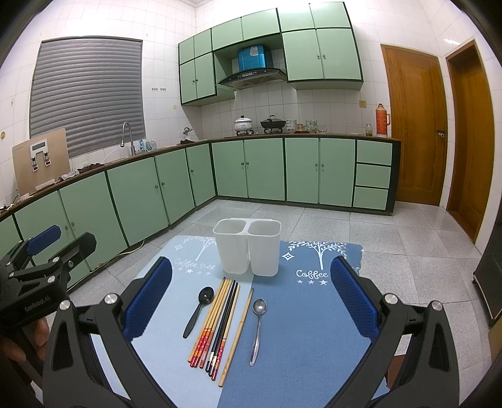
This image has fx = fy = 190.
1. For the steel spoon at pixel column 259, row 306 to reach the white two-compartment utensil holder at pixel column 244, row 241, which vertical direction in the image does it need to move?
Up.
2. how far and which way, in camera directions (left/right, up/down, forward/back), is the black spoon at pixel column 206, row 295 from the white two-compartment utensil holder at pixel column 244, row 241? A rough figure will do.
3 inches left / 5 inches down / 1 inch back.
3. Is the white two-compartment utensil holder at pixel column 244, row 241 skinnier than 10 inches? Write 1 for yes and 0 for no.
1
